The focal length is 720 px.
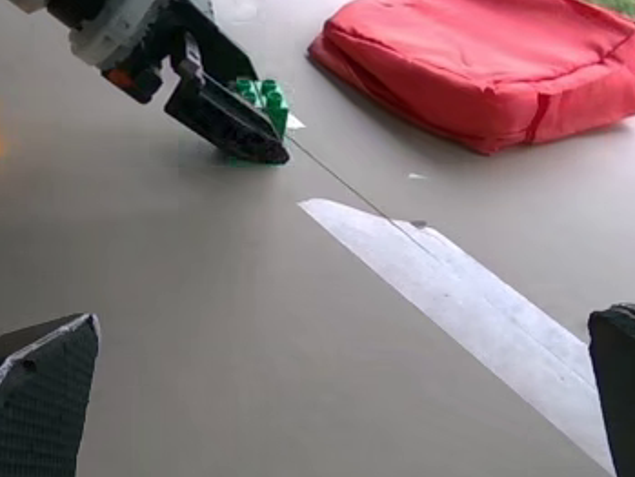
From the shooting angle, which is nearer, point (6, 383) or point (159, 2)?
point (6, 383)

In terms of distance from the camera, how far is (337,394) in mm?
296

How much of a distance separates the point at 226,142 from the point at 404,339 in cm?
15.2

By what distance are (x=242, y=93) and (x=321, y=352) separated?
162 millimetres

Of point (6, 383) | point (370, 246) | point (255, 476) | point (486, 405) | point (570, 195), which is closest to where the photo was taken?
point (6, 383)

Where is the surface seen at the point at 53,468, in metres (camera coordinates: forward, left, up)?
(0.083, 0.032, -0.028)

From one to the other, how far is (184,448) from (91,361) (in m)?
0.176

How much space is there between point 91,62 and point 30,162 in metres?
0.066

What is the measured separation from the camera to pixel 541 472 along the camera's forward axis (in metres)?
0.286

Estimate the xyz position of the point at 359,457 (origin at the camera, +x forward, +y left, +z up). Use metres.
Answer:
(0.274, -0.016, -0.085)

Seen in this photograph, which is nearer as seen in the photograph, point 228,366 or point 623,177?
point 228,366

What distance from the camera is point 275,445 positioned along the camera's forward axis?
0.888ft

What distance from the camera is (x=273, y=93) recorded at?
1.347 feet

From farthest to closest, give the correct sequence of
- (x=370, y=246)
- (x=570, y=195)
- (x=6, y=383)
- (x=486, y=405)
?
(x=570, y=195) > (x=370, y=246) > (x=486, y=405) > (x=6, y=383)

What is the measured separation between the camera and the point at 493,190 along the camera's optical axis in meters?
0.443

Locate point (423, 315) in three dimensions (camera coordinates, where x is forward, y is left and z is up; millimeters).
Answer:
(342, -50, -37)

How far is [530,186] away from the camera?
0.453 m

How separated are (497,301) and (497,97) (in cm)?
15.3

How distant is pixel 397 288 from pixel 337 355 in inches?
2.29

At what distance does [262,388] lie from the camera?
0.952 ft

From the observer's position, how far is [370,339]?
0.323 meters

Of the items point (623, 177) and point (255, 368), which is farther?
point (623, 177)

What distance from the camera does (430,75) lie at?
47.0cm
